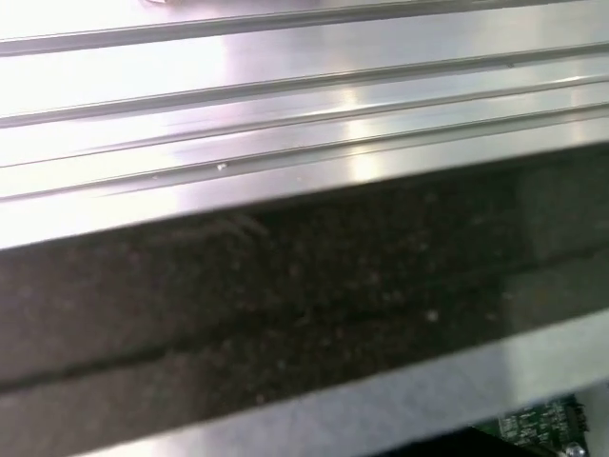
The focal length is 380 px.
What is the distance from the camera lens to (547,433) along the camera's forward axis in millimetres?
183

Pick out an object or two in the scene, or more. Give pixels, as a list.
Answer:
- case walls (381,409)

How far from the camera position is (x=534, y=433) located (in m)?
0.18
